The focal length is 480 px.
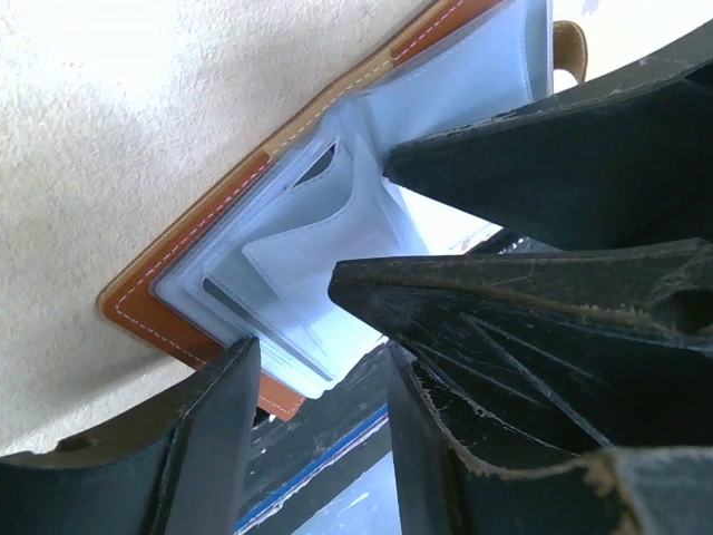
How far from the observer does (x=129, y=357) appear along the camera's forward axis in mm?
132

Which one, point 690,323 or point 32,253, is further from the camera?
point 32,253

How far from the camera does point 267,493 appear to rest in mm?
221

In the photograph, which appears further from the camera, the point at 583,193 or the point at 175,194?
the point at 583,193

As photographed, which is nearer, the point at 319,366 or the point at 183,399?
the point at 183,399

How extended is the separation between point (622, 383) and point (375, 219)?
9.0cm

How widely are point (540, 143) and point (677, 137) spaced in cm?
3.1

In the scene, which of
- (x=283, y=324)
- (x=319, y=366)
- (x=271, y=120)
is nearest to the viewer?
(x=271, y=120)

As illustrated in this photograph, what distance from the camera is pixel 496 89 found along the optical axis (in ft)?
0.529

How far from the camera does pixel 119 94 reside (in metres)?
0.095

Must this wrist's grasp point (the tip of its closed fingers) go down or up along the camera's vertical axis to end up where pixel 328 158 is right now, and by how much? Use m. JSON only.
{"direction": "up", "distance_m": 0.057}

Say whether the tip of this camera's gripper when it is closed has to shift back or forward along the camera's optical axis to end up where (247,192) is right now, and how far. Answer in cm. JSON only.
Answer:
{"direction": "back", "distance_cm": 2.1}

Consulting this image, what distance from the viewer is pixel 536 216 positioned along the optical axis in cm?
14.8

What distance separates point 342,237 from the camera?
0.496ft

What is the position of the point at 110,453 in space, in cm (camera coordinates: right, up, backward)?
(-3.4, -2.6, -6.5)

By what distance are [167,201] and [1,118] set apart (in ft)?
0.123

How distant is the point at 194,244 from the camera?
124mm

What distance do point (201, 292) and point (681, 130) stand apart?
0.128 meters

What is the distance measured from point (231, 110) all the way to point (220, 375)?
6.2 centimetres

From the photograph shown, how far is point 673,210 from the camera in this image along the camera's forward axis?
13.1 cm

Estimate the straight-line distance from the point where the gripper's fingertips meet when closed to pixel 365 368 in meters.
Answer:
0.082

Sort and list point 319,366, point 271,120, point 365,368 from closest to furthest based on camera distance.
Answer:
point 271,120
point 319,366
point 365,368

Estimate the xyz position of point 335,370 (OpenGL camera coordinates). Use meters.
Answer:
(-0.008, -0.039, -0.182)

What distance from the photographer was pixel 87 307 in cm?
11.5

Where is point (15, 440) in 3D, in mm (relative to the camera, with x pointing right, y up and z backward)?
(-89, -45, -121)

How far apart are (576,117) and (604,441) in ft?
0.253

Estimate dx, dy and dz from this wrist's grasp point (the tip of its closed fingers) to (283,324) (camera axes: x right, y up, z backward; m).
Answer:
(-0.013, 0.007, -0.006)
